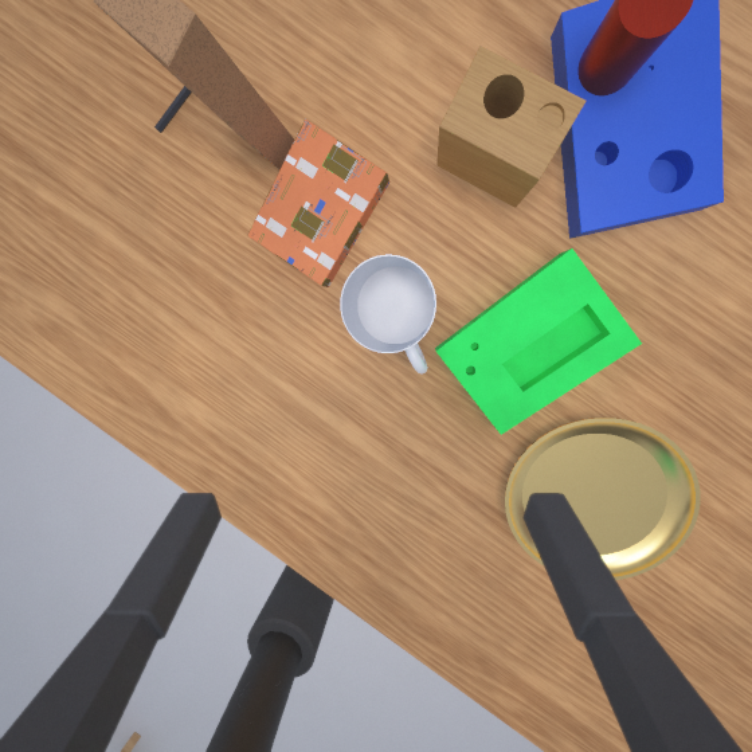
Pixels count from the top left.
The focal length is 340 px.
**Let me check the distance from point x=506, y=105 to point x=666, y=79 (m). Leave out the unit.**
0.119

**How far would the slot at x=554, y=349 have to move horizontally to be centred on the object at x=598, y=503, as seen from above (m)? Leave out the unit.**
0.165

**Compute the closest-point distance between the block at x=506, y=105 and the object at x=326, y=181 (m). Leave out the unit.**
0.045

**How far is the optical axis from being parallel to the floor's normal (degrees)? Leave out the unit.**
14

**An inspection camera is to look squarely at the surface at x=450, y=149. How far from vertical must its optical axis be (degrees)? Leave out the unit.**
90

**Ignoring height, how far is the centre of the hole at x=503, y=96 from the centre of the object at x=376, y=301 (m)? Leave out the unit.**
0.163

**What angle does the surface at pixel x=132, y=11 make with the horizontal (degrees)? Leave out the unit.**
0

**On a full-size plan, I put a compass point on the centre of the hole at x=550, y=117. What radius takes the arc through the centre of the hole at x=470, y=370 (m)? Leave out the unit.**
0.190

